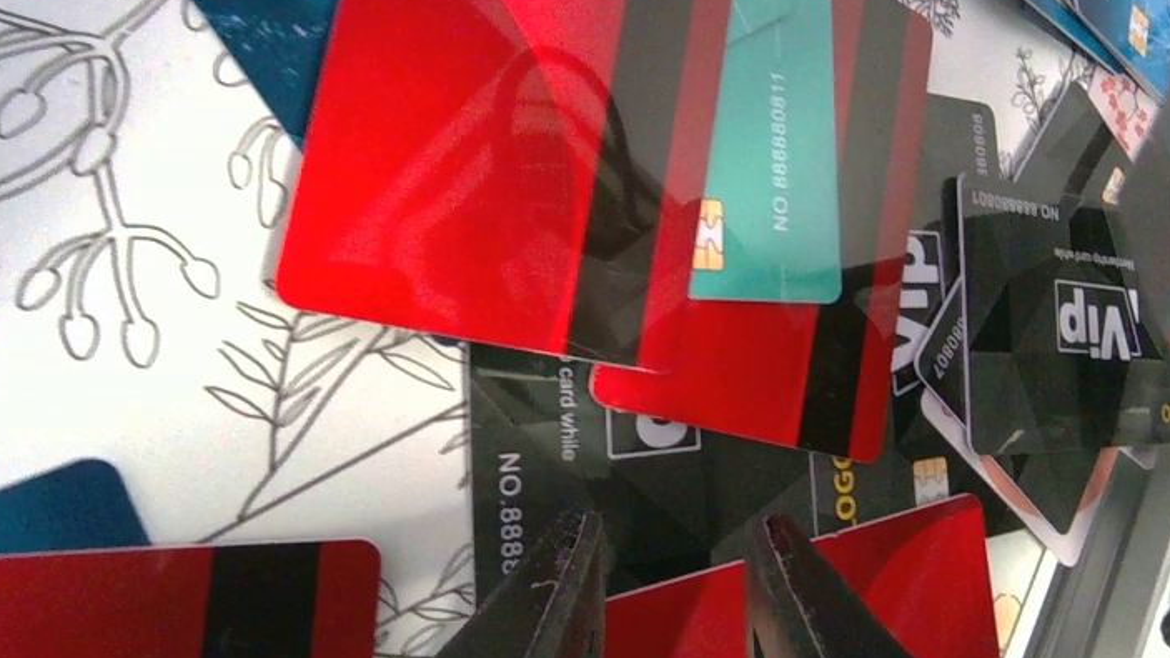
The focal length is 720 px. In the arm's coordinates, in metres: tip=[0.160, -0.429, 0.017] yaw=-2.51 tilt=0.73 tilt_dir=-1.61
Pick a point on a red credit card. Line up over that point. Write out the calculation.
Red credit card: at (506, 152)
Where the gripper would land: (646, 540)
Gap right in the image ≈ -0.021 m
Gap up in the image ≈ 0.054 m
Image right, in the arm's axes = (cos(yaw), sin(yaw)) = (cos(-2.51), sin(-2.51)) = (-0.807, -0.590)
Image up, in the arm's axes = (-sin(yaw), cos(yaw)) = (0.590, -0.807)
Move = gap right * image right + gap up * image up = -0.021 * (-0.807, -0.590) + 0.054 * (0.590, -0.807) = (0.049, -0.031) m
New position = tip + move = (0.160, -0.429) + (0.049, -0.031) = (0.209, -0.460) m
Length of the move = sqrt(0.049^2 + (-0.031)^2) = 0.058 m
Lined up already (within 0.02 m)? 0.058 >= 0.02, so no
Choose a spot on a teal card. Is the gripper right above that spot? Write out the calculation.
Teal card: at (766, 237)
Where the gripper would land: (646, 540)
Gap right in the image ≈ 0.022 m
Gap up in the image ≈ 0.045 m
Image right, in the arm's axes = (cos(yaw), sin(yaw)) = (cos(-2.51), sin(-2.51)) = (-0.807, -0.590)
Image up, in the arm's axes = (-sin(yaw), cos(yaw)) = (0.590, -0.807)
Move = gap right * image right + gap up * image up = 0.022 * (-0.807, -0.590) + 0.045 * (0.590, -0.807) = (0.009, -0.049) m
New position = tip + move = (0.160, -0.429) + (0.009, -0.049) = (0.169, -0.478) m
Length of the move = sqrt(0.009^2 + (-0.049)^2) = 0.050 m
Lined up (within 0.02 m)? 0.050 >= 0.02, so no
